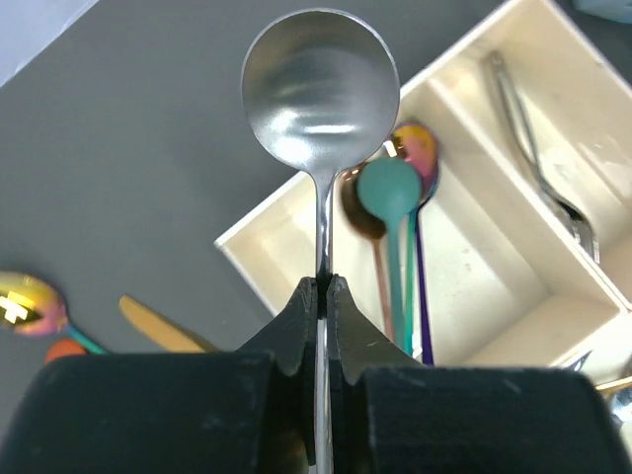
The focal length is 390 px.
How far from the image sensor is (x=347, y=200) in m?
0.270

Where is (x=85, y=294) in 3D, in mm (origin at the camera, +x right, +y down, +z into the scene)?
(-183, 44, 296)

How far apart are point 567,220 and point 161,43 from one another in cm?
31.8

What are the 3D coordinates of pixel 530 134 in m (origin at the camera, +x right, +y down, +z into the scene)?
(0.143, -0.070, 0.260)

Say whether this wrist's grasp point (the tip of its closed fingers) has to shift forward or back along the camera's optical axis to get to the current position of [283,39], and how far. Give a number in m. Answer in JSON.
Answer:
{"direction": "back", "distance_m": 0.021}

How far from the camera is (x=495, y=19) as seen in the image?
0.202m

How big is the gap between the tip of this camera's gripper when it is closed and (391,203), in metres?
0.124

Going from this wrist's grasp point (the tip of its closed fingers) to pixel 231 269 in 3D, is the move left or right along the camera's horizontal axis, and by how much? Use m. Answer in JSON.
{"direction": "left", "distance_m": 0.068}

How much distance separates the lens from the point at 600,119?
0.230m

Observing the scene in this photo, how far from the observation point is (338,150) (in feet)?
0.449

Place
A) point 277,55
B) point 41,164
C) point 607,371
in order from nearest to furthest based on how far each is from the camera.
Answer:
1. point 277,55
2. point 607,371
3. point 41,164

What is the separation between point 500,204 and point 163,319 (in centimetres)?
25.1

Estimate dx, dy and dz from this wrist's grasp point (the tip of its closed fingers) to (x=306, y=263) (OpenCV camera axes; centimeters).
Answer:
(-1.1, -0.1, 13.3)

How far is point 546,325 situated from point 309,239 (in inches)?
6.43

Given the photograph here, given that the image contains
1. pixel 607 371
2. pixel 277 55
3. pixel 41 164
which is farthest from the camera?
pixel 41 164

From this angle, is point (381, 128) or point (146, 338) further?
point (146, 338)

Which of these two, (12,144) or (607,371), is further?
(12,144)

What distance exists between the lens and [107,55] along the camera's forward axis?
0.969ft

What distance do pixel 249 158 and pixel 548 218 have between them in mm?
199

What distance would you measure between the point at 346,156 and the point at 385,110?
0.021m

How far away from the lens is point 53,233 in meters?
0.299

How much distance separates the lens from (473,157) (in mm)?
226

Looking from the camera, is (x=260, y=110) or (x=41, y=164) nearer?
(x=260, y=110)

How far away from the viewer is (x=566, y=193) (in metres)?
0.263

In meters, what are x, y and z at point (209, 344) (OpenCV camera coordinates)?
(-0.083, 0.080, 0.288)

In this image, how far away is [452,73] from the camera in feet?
0.791

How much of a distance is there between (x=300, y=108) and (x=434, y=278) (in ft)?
0.590
